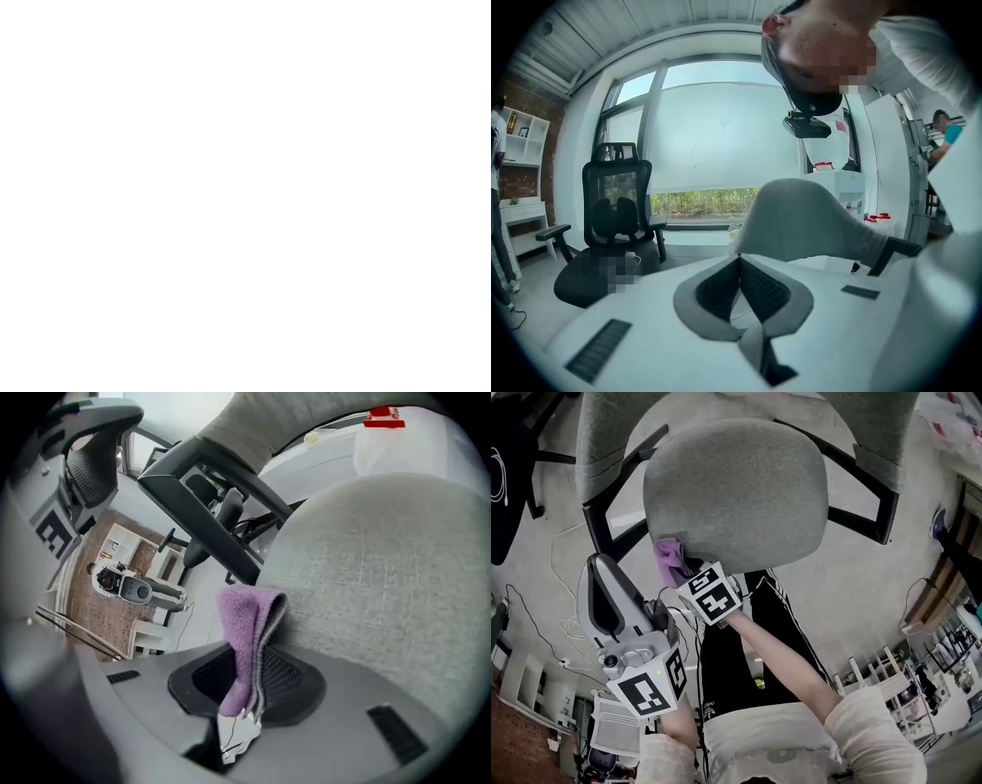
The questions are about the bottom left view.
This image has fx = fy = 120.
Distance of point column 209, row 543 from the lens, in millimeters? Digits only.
133

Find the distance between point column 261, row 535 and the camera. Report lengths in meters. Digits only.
1.013

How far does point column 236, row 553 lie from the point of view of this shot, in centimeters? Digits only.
15.1

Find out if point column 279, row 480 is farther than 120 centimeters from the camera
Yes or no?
no

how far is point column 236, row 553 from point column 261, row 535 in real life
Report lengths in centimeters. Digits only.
96.4

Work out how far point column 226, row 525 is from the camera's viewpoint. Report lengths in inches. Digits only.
20.3

